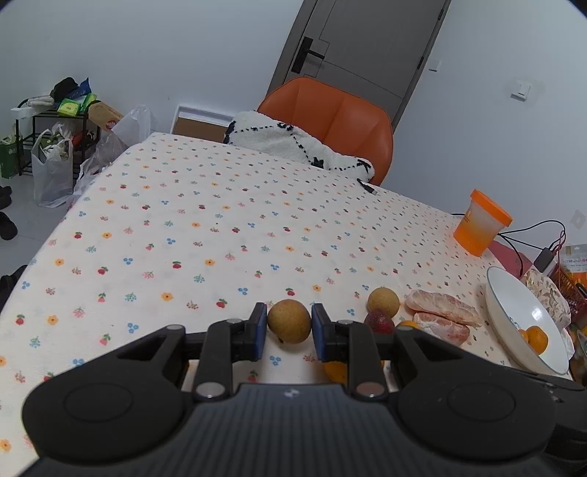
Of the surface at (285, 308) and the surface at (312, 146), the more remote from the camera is the surface at (312, 146).
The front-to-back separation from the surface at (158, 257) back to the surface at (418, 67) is 1.165 meters.
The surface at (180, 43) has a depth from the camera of 1.096 meters.
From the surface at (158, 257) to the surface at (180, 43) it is 1.527 meters.
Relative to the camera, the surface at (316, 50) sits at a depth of 1.253 meters.
